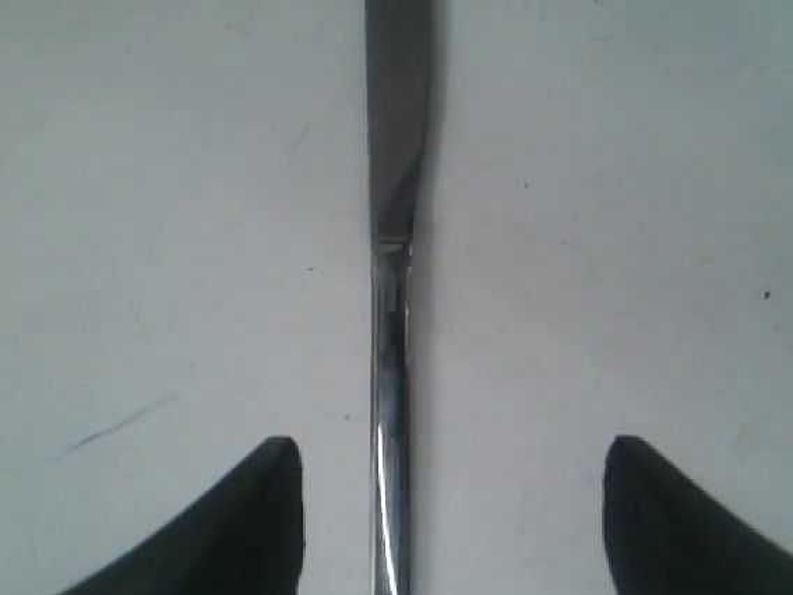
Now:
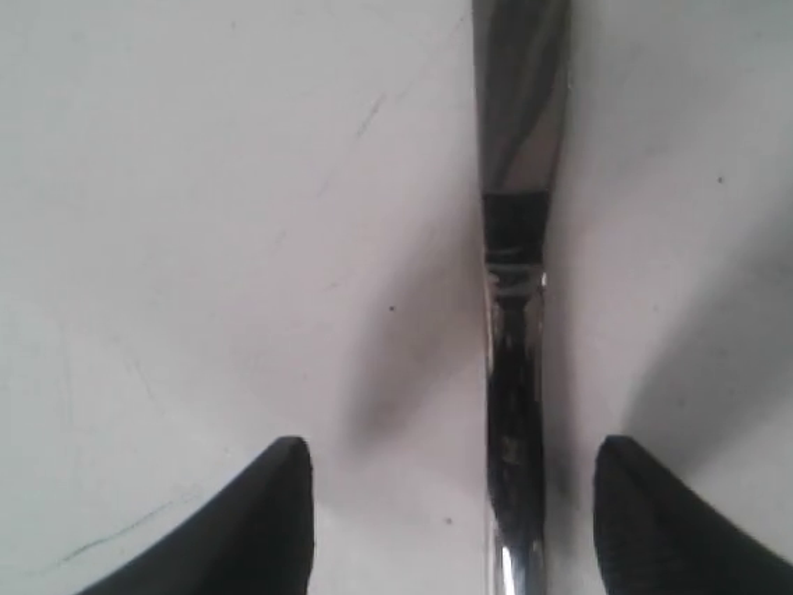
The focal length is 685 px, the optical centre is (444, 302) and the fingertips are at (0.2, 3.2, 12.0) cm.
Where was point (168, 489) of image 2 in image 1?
[153, 393]
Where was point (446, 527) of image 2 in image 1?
[344, 421]
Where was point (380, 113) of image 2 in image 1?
[308, 135]
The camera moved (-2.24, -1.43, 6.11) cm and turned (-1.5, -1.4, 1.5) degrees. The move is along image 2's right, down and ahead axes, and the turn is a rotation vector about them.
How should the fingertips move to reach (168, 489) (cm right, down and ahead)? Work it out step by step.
Match in image 1: (153, 393)
Lens distortion: small
Without the rotation = (153, 393) rotated by (1.5, 1.4, -1.5) degrees = (176, 381)
Disparity in y = 381 - 489 = -108 px
Pixels from centre = 381 - 302 = 79 px
Depth = (focal length * move down - pixels from centre * move ahead) / disparity = (685 * (-1.43) - 79 * 6.11) / (-108) = (-979.55 - 482.69) / (-108) = -1462.24 / (-108) = 13.5 cm
Right of the camera = (x - centre x) * depth / focal length = (168 - 444) * 13.5 / 685 = -5.4 cm
Down from the camera = (y - centre y) * depth / focal length = (489 - 302) * 13.5 / 685 = 3.7 cm
From the fingertips = (right, down, depth) - fingertips = (-5.4, 3.7, 13.5) - (0.2, 3.2, 12.0) = (-5.6, 0.5, 1.5) cm
Is that point where the fingertips would close? no
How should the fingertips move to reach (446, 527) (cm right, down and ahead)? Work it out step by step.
Match in image 1: (344, 421)
Lens distortion: small
Without the rotation = (344, 421) rotated by (1.5, 1.4, -1.5) degrees = (364, 405)
Disparity in y = 405 - 527 = -122 px
Pixels from centre = 405 - 302 = 103 px
Depth = (focal length * move down - pixels from centre * move ahead) / disparity = (685 * (-1.43) - 103 * 6.11) / (-122) = (-979.55 - 629.33) / (-122) = -1608.88 / (-122) = 13.2 cm
Right of the camera = (x - centre x) * depth / focal length = (446 - 444) * 13.2 / 685 = 0.0 cm
Down from the camera = (y - centre y) * depth / focal length = (527 - 302) * 13.2 / 685 = 4.3 cm
From the fingertips = (right, down, depth) - fingertips = (0.0, 4.3, 13.2) - (0.2, 3.2, 12.0) = (-0.2, 1.1, 1.2) cm
Is that point where the fingertips would close? maybe
